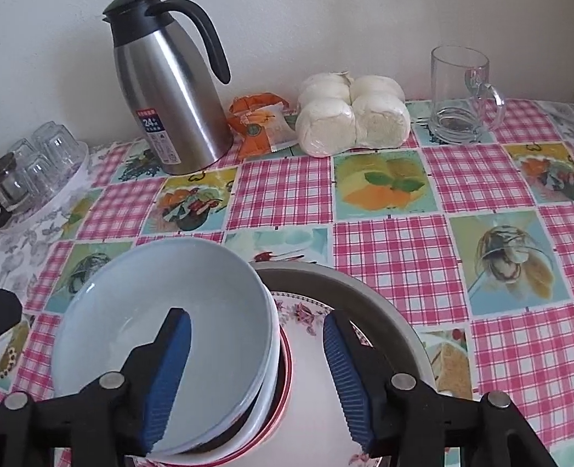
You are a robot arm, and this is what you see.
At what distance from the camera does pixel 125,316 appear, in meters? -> 0.169 meters
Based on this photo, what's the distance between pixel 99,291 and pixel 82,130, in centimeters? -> 63.2 centimeters
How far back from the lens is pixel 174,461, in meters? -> 0.116 meters
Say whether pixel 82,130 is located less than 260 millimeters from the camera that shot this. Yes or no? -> no
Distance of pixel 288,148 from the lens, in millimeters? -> 470 millimeters
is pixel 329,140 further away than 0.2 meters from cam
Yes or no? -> yes
